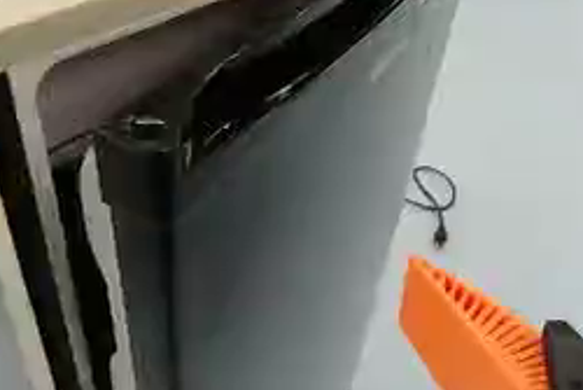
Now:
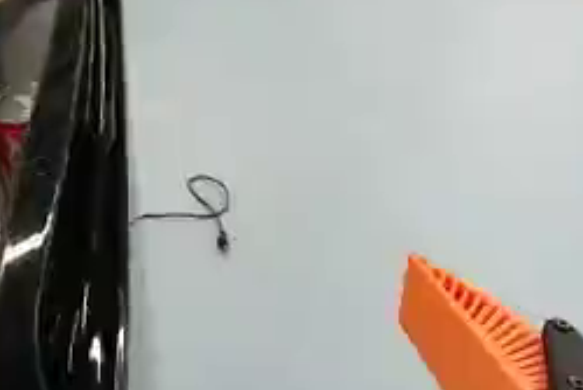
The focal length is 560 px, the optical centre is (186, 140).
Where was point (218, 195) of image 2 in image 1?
[443, 189]
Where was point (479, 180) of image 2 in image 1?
out of view
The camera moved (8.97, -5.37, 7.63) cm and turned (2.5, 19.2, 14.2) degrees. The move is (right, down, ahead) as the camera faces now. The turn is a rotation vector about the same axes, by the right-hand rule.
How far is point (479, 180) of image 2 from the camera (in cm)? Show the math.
Same point in image 1: out of view, so can't triangulate
Estimated depth ≈ 148.4 cm
